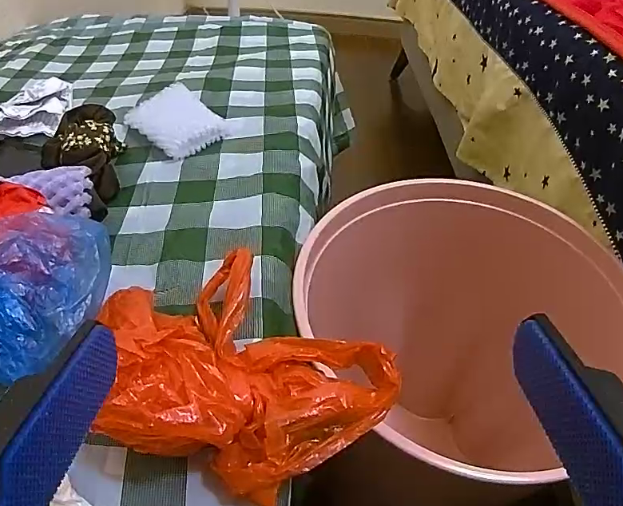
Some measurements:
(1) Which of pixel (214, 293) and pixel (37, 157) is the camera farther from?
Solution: pixel (37, 157)
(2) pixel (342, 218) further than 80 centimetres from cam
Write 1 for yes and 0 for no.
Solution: 0
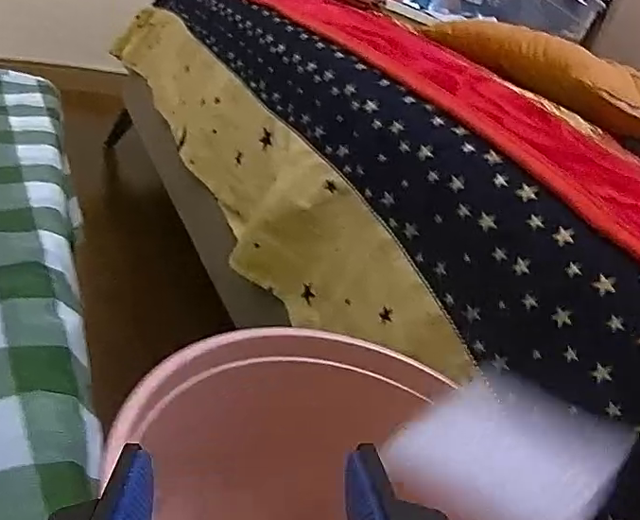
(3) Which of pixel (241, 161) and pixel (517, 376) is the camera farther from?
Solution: pixel (241, 161)
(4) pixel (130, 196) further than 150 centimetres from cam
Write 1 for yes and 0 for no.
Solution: 0
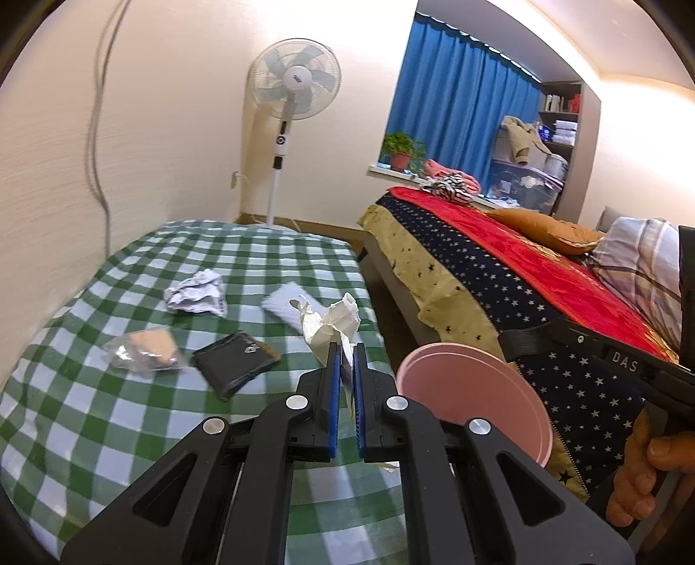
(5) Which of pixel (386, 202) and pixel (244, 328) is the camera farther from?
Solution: pixel (386, 202)
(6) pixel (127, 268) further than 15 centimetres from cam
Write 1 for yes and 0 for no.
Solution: 1
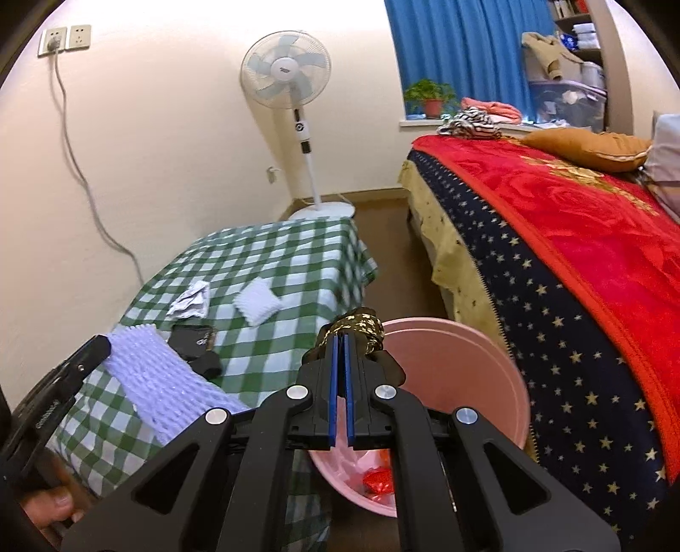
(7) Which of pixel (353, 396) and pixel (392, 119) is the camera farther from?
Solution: pixel (392, 119)
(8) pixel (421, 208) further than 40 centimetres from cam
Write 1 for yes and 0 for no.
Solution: 1
